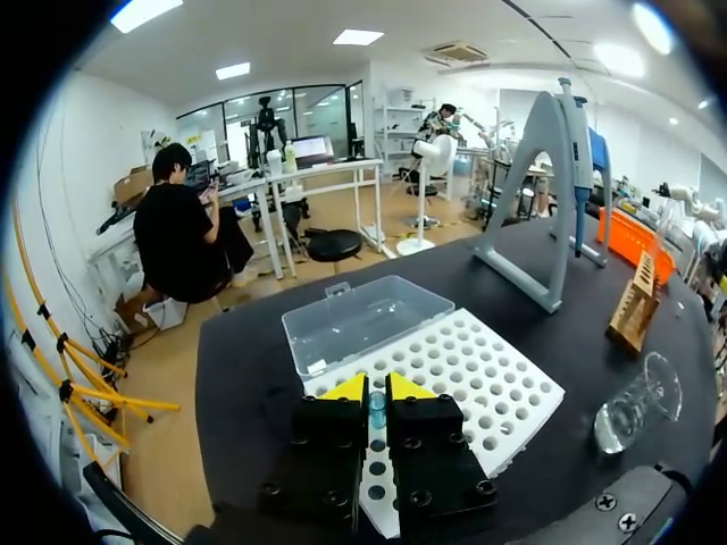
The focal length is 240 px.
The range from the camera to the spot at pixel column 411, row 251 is 74.7 in.
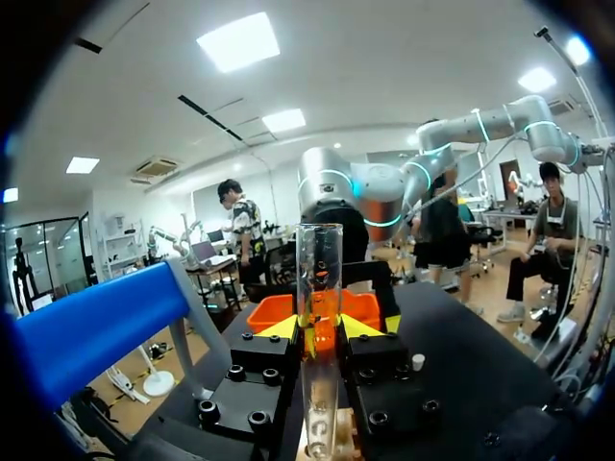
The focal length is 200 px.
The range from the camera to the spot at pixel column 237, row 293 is 103.3 in.
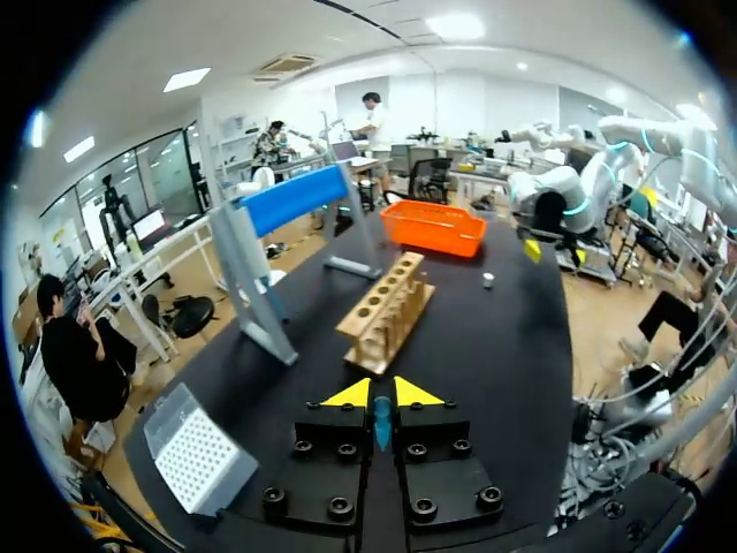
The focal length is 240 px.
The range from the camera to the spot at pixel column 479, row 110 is 141.0 in.
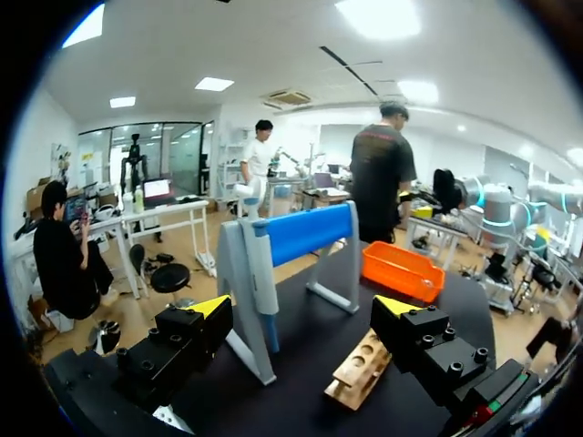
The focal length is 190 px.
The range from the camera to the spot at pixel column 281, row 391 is 9.6 in.
